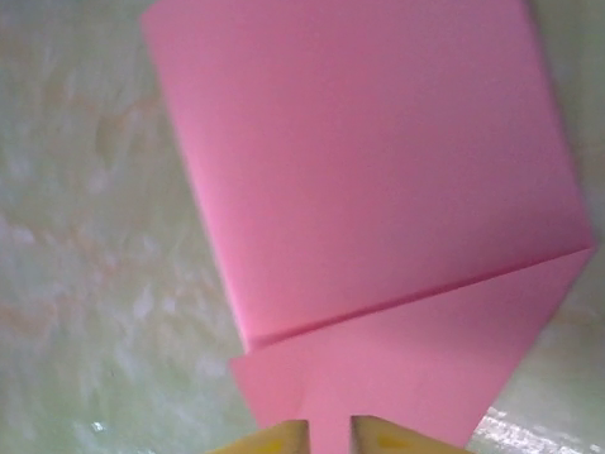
Question: I want to know how far the point at x=243, y=354 is from the camera. No need to be exact. Answer in a sentence.
Answer: Seen from the camera, the point at x=243, y=354 lies at a depth of 0.17 m.

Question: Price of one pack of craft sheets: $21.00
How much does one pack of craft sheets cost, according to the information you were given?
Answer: $21.00

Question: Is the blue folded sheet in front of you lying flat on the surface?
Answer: The folded sheet is pink, not blue.

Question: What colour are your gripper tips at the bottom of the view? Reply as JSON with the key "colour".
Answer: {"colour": "yellow"}

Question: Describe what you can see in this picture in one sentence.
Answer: A folded pink sheet that looks like paper lies on a shiny, pale green marbled surface, with the yellowish tips of my gripper showing at the bottom edge.

